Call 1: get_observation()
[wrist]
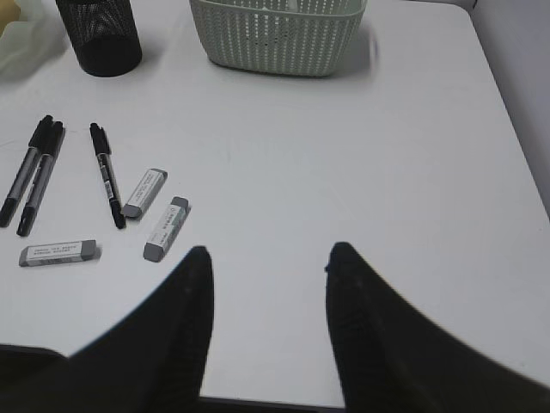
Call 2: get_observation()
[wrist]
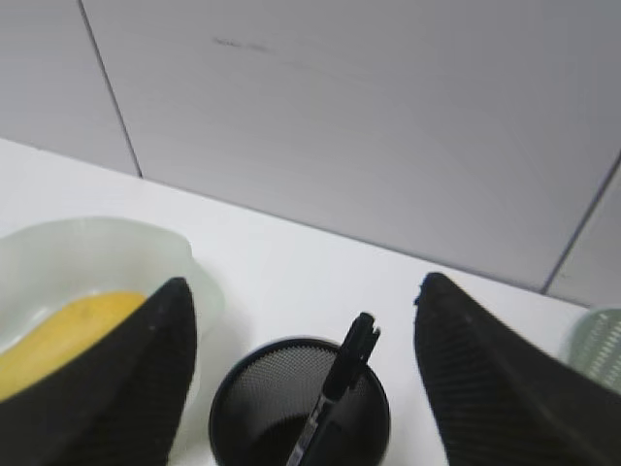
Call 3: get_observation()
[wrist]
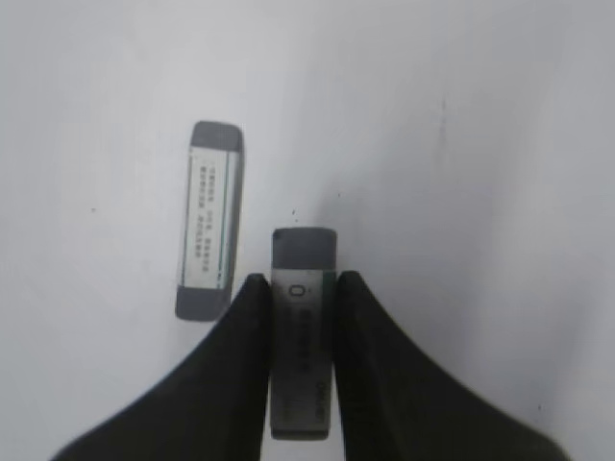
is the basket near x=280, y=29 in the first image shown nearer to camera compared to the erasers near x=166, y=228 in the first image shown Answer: No.
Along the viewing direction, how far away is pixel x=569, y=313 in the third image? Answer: Roughly 16.2 cm.
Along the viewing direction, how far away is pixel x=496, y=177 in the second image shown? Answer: Roughly 30.6 cm.
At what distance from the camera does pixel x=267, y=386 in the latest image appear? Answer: Roughly 10.6 cm.
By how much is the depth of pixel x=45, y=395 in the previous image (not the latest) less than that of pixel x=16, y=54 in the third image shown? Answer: 6.8 cm.
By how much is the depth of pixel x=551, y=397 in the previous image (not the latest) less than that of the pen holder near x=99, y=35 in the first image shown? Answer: 39.2 cm.
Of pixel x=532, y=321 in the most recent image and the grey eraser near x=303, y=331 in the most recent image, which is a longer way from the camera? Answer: Pixel x=532, y=321 in the most recent image.
